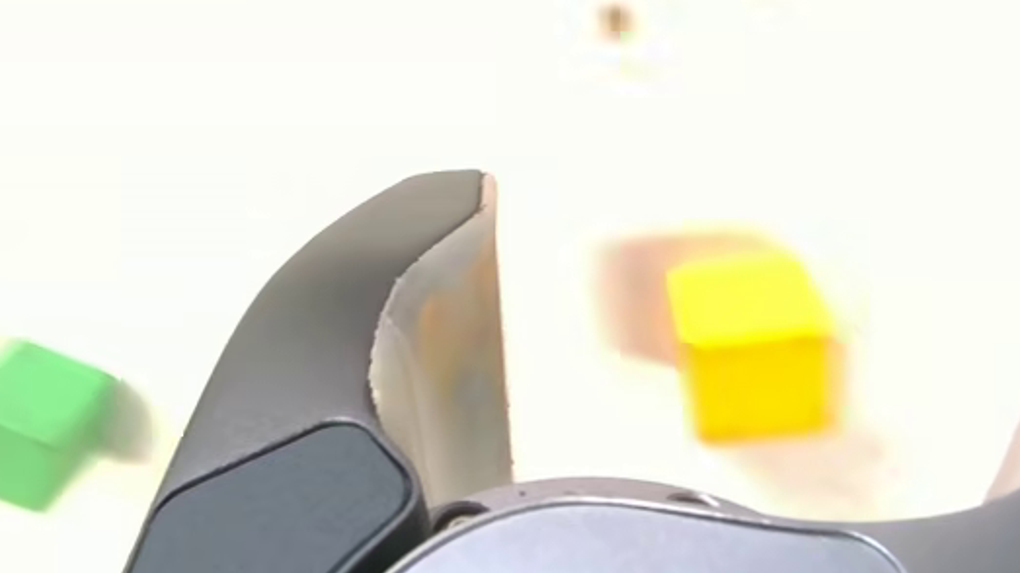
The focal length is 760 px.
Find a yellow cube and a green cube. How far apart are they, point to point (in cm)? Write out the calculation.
Yellow cube: pixel (749, 342), depth ≈ 21.8 cm
Green cube: pixel (24, 420), depth ≈ 26.1 cm
Difference in the image plane ≈ 23.8 cm
Depth difference = 26.1 - 21.8 = 4.3 cm
Total distance = sqrt(difference in the image plane^2 + depth difference^2) = sqrt(23.8^2 + 4.3^2) = 24.2 cm
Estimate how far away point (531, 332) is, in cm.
26.7
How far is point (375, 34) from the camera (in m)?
0.222
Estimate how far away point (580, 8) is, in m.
0.213
